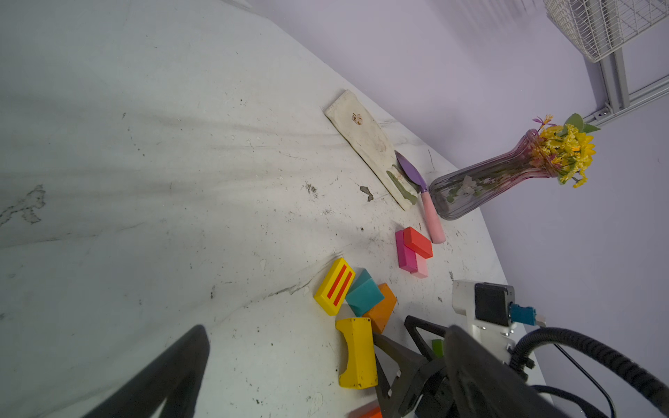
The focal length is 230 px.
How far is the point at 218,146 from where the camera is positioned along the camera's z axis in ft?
0.856

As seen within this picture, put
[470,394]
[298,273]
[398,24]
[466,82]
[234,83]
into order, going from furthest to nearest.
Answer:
[466,82] > [398,24] > [234,83] > [298,273] > [470,394]

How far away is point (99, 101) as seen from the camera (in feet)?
0.672

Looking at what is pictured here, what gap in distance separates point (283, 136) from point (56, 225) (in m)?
0.235

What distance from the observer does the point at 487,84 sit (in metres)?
0.583

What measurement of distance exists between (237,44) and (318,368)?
407 millimetres

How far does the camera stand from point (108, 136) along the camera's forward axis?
0.199m

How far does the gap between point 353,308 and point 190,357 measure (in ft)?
0.753

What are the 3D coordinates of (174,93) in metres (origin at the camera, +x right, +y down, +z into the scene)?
(-0.165, -0.112, 0.251)

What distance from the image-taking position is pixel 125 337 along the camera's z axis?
15.9 centimetres

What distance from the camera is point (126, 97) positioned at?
0.220 m

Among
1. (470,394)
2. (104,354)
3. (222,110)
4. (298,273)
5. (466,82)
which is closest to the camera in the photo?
(470,394)

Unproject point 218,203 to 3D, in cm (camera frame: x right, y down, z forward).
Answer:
(-11.0, -0.2, 23.6)

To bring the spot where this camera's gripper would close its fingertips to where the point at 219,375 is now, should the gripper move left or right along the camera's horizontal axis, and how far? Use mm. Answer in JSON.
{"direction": "left", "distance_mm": 84}

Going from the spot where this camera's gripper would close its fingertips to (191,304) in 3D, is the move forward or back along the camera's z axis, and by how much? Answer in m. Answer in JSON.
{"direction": "forward", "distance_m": 0.095}

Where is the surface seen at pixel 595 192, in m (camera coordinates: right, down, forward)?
(0.741, -0.035, 0.653)

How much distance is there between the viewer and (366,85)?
0.561 meters

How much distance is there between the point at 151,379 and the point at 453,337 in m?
0.100

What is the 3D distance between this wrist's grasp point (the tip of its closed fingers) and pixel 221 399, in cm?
14.4

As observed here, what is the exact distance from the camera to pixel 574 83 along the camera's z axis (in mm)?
595

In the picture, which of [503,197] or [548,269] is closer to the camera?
[548,269]

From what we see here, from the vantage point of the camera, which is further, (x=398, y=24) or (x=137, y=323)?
(x=398, y=24)

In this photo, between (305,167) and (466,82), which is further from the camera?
(466,82)

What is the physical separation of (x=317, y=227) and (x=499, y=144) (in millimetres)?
749

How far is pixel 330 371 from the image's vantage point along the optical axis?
0.787 ft

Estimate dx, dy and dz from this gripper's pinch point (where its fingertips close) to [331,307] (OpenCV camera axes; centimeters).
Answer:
(0.4, 5.2, 16.0)

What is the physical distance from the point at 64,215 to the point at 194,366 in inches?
6.42
